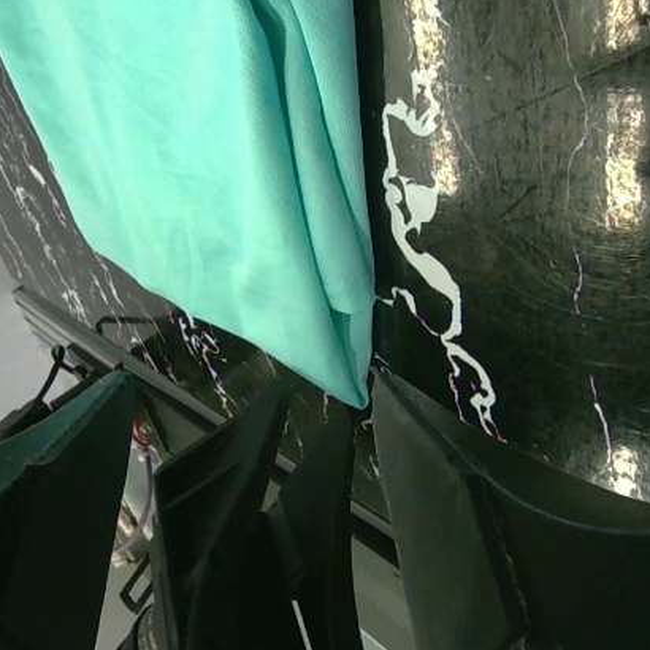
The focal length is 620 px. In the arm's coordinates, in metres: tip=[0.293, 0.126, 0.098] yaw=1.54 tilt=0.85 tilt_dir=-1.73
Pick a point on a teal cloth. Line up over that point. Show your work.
Teal cloth: pixel (176, 51)
Spot straight below the gripper: (473, 229)
Offset right in the image: about -0.113 m
Offset up in the image: about 0.029 m
Image right, in the arm's axes = (cos(yaw), sin(yaw)) = (cos(1.54), sin(1.54)) = (0.031, 1.000)
Image up, in the arm's axes = (-sin(yaw), cos(yaw)) = (-1.000, 0.031)
Move = offset right * image right + offset up * image up = -0.113 * (0.031, 1.000) + 0.029 * (-1.000, 0.031) = (-0.033, -0.112) m
Target = tip + move = (0.293, 0.126) + (-0.033, -0.112) = (0.260, 0.014) m
Length of the move = sqrt((-0.033)^2 + (-0.112)^2) = 0.117 m
Lined up to begin with (within 0.02 m)? 0.117 >= 0.02, so no
